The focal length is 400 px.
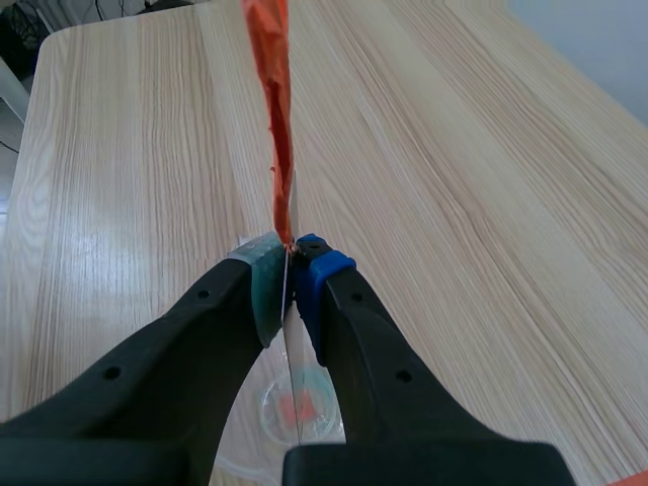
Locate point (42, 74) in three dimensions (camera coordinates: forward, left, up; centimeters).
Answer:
(49.0, 36.2, 20.9)

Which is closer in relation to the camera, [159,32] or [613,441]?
[613,441]

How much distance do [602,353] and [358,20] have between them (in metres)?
0.49

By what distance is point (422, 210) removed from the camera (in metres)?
0.34

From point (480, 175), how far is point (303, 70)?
9.93 inches

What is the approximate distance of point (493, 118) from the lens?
41.0cm

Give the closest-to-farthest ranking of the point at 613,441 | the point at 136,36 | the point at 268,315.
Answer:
the point at 268,315
the point at 613,441
the point at 136,36

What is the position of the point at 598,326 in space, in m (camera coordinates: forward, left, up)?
(0.276, -0.189, -0.060)

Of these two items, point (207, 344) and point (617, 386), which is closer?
point (207, 344)

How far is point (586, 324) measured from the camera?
0.909 feet

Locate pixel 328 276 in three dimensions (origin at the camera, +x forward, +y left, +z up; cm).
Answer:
(9.8, 0.0, -0.9)

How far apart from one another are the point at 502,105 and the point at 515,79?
0.05m

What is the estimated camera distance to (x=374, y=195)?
1.167 ft

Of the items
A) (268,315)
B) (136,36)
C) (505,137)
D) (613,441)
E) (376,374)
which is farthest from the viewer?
(136,36)

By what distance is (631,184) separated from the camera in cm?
35.0

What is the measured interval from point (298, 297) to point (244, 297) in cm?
2.3

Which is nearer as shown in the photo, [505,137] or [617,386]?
[617,386]

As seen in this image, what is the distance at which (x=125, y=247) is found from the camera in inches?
13.14

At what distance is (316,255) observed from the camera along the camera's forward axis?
0.11 metres

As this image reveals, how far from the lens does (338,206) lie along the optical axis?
351 millimetres

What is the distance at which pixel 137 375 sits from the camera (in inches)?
2.49

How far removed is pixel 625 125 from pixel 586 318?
0.24 metres

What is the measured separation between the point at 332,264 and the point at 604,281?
28.4cm
